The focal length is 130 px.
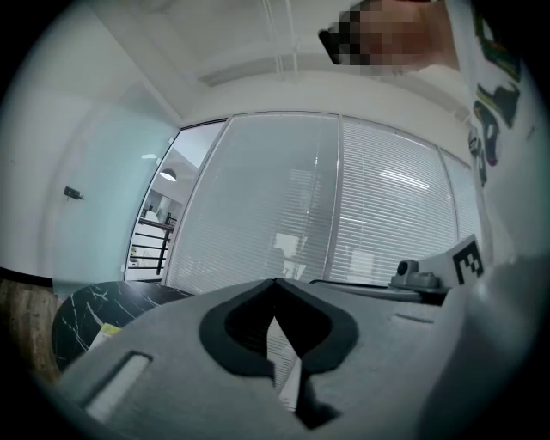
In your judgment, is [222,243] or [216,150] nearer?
[222,243]

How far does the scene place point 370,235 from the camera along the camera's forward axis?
665 mm

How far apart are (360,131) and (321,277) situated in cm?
118.4

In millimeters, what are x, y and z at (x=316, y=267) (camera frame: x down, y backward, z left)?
(276, -681, -233)

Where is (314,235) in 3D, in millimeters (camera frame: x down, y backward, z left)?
(97, -732, -232)

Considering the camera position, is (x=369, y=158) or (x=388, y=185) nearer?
(x=388, y=185)

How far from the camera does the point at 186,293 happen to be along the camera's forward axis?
26.92 inches

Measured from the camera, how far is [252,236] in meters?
0.798

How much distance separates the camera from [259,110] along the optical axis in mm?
1109

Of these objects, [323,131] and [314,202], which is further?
[323,131]

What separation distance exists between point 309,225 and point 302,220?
56 millimetres

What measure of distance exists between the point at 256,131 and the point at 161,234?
7.489 ft

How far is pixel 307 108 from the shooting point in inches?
39.40

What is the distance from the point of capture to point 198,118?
134.8 cm

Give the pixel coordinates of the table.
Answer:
[85, 310]

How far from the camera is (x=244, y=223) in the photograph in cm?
83.2

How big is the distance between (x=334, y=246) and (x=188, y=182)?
3.339m

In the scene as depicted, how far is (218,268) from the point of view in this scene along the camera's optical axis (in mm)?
779
